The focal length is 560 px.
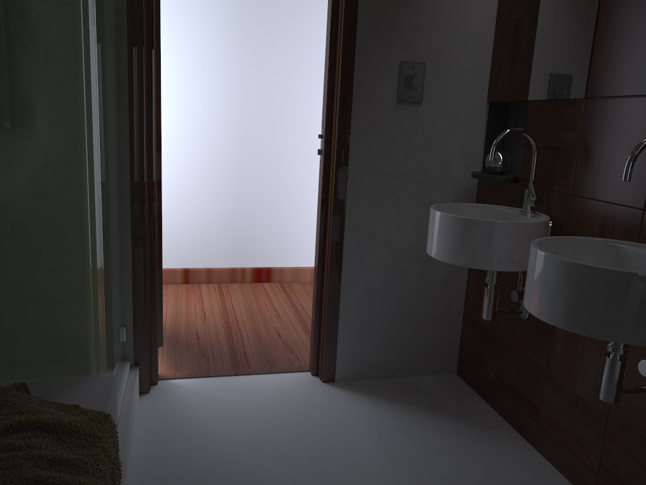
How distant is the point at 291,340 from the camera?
2.98m

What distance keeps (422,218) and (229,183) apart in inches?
68.6

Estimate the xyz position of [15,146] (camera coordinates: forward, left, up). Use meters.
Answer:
(1.36, 0.75, 0.23)

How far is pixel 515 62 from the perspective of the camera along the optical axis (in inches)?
87.2

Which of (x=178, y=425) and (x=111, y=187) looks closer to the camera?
(x=111, y=187)

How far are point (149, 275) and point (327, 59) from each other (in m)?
1.15

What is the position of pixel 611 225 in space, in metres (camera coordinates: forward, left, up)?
(1.72, -0.88, 0.05)

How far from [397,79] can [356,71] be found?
18 cm

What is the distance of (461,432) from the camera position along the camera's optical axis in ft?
7.15

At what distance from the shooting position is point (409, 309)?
101 inches

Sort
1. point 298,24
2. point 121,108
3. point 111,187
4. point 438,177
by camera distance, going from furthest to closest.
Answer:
point 298,24
point 438,177
point 121,108
point 111,187

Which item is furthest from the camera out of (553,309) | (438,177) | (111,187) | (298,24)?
(298,24)

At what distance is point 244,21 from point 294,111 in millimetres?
652

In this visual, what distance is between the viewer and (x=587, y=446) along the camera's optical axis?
182 centimetres

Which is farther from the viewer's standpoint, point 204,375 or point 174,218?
point 174,218

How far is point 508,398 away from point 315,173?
2.17 meters

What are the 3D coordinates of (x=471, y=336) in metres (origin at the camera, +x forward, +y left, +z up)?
(2.55, -0.68, -0.43)

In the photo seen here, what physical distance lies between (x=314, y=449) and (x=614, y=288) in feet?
3.97

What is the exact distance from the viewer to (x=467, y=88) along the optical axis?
7.84 ft

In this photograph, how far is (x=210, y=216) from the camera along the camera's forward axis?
3825 mm

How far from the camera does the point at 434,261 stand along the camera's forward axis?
2.53m

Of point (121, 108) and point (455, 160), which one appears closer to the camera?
point (121, 108)

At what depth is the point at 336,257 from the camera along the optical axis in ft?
7.91
